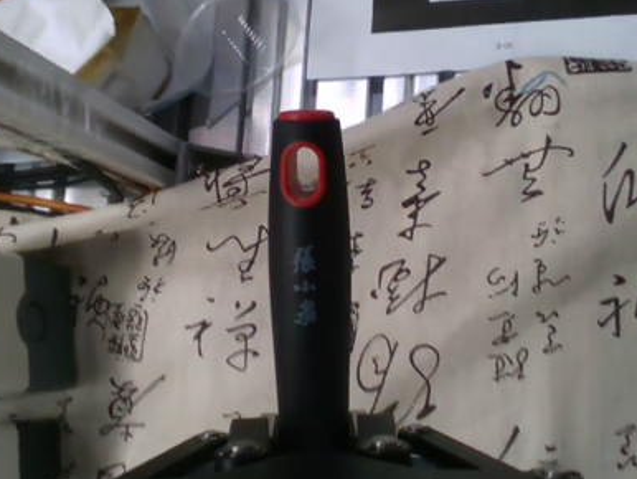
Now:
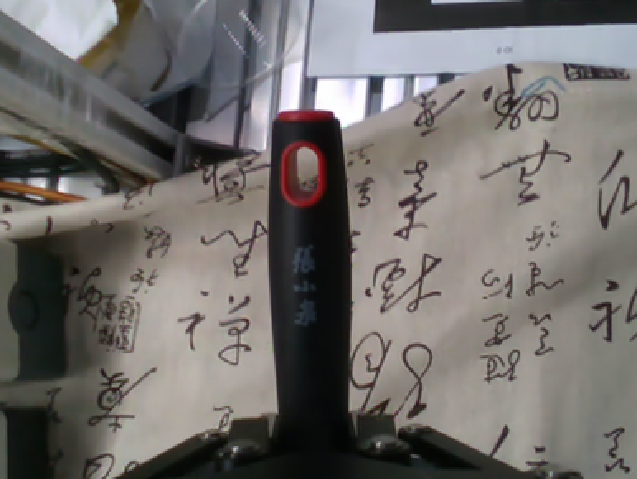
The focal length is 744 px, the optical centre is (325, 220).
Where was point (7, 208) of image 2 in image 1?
[14, 221]
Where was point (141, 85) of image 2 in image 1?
[142, 94]
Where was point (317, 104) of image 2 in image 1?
[318, 106]
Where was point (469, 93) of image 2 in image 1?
[469, 90]
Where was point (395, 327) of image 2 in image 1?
[401, 329]
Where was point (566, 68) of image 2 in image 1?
[567, 62]
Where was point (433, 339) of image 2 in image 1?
[439, 340]
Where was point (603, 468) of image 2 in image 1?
[615, 466]
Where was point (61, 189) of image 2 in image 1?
[68, 199]
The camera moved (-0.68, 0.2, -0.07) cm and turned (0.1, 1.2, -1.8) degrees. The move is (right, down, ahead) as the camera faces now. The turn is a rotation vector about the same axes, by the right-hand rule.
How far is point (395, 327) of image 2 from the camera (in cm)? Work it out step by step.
Same point in image 1: (401, 329)
Lens distortion: small
Corrected for the turn = (401, 329) rotated by (-0.1, -1.2, 1.8) degrees = (382, 332)
Shift in x = 382 - 395 = -13 px
Pixels from centre = 382 - 325 = 57 px
Depth = (focal length × move right - pixels from centre × move ahead) / shift = (744 × (-0.68) - 57 × (-0.07)) / (-13) = (-505.92 - (-3.99)) / (-13) = -501.93 / (-13) = 38.6 cm
